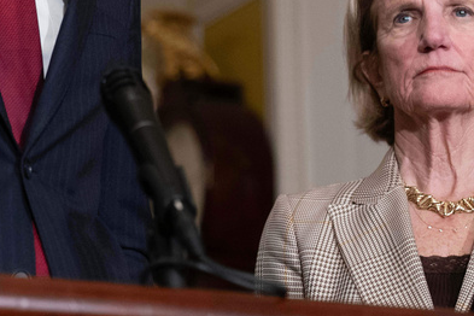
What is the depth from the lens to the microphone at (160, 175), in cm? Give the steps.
Edges: (114, 68), (195, 260)
True size across the line of sight ~ 14.6 cm
Apparent size = sqrt((195 - 114)**2 + (260 - 68)**2) = 208 px
Focal length ~ 1850 px
Distance from the camera = focal length * true size / apparent size = 1850 * 14.6 / 208 = 129.9 cm
